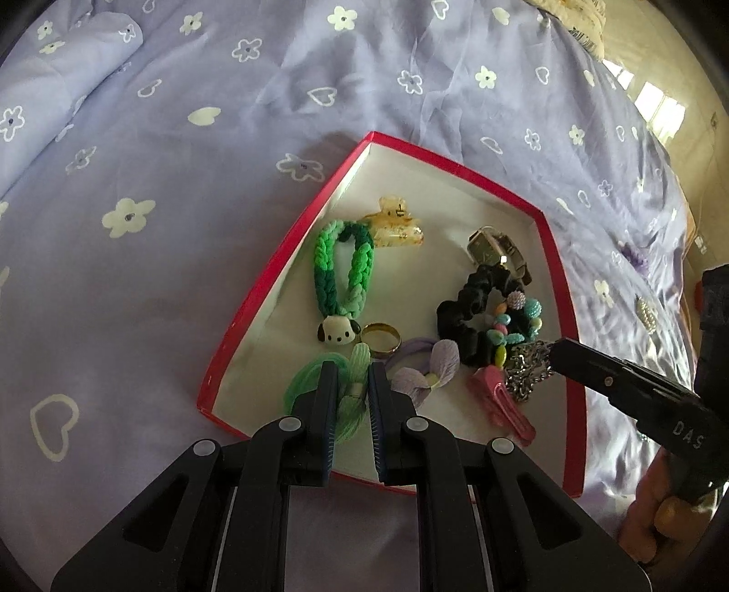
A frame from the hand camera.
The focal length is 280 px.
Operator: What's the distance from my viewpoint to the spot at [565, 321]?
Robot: 0.177 m
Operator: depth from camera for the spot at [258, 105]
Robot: 0.252 m
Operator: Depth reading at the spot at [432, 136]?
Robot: 0.304 m
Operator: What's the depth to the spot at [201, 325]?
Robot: 0.130 m
